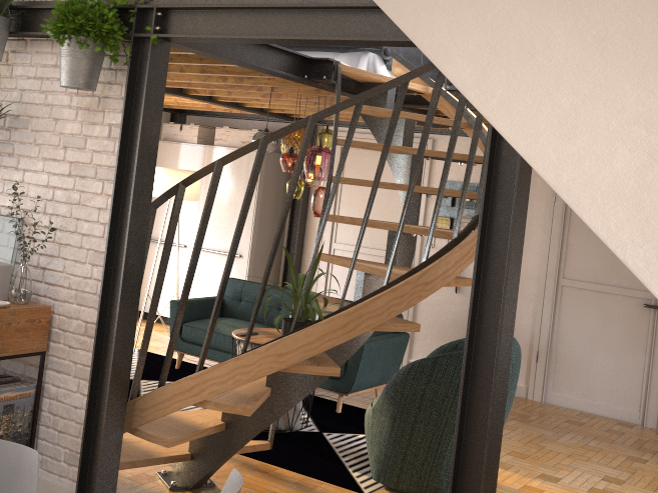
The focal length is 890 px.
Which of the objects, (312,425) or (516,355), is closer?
(516,355)

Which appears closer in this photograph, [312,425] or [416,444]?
[416,444]

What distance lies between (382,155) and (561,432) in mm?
3759

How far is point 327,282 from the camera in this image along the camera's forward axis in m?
9.36

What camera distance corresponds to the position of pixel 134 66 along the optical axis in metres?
4.30

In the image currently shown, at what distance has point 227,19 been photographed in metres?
4.02

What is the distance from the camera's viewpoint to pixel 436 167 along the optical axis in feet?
28.6

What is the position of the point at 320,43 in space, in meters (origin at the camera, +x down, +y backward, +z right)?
(-0.88, -3.79, -0.04)

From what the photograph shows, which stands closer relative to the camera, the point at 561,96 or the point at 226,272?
the point at 561,96

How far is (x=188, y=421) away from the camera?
4766mm

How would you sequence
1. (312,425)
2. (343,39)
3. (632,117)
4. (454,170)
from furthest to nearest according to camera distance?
(454,170) > (312,425) > (343,39) > (632,117)

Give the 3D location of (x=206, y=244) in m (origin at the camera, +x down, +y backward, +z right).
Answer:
(-0.03, -9.51, -1.30)

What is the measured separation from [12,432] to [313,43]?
248 centimetres

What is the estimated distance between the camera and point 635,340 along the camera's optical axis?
7688 mm

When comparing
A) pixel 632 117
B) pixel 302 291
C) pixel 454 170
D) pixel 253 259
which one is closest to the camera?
pixel 632 117

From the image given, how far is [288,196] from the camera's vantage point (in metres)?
4.23

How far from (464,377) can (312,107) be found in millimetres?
4941

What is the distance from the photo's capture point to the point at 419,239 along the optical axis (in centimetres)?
877

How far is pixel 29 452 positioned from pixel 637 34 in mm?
2187

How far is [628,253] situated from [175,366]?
274 inches

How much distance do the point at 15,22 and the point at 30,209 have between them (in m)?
1.03

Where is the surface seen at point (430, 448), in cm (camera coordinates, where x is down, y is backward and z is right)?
(113, -510, 57)

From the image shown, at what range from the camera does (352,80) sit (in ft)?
19.2
